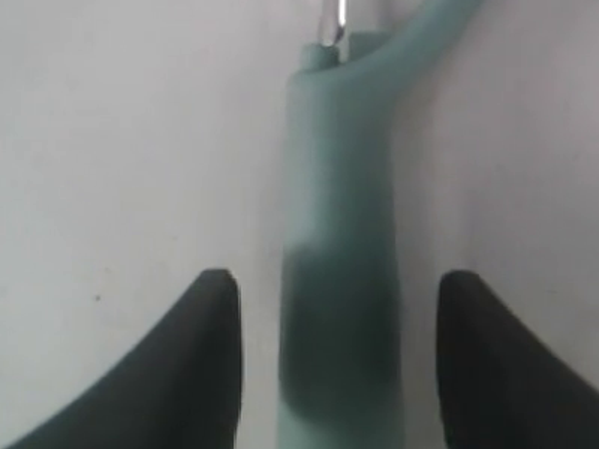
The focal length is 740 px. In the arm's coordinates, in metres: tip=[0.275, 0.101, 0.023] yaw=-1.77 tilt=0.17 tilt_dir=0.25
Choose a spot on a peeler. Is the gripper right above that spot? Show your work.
Peeler: pixel (340, 147)
Going straight down, the gripper lands at: (330, 327)
Offset right in the picture ≈ 0.001 m
Offset up in the picture ≈ 0.029 m
Picture right, in the arm's axes = (cos(yaw), sin(yaw)) = (cos(-1.77), sin(-1.77)) = (-0.198, -0.980)
Picture up, in the arm's axes = (-sin(yaw), cos(yaw)) = (0.980, -0.198)
Move = offset right * picture right + offset up * picture up = 0.001 * (-0.198, -0.980) + 0.029 * (0.980, -0.198) = (0.028, -0.007) m
New position = tip + move = (0.275, 0.101) + (0.028, -0.007) = (0.303, 0.094) m
Length of the move = sqrt(0.028^2 + (-0.007)^2) = 0.029 m
Lined up (within 0.02 m)? 0.029 >= 0.02, so no
